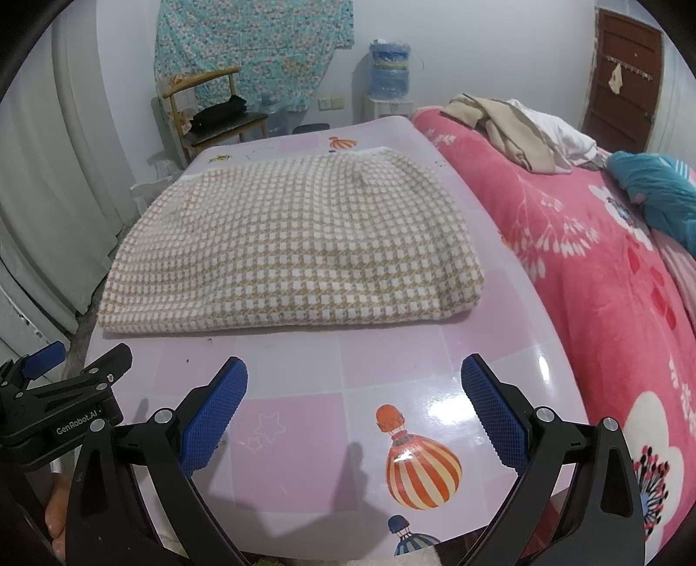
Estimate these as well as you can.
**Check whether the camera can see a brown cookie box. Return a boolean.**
False

**Is there a glossy pink table in view? Return a boolean.**
True

**Need depth of the spot at pixel column 375, row 421 from the camera. [millimetres]**
190 millimeters.

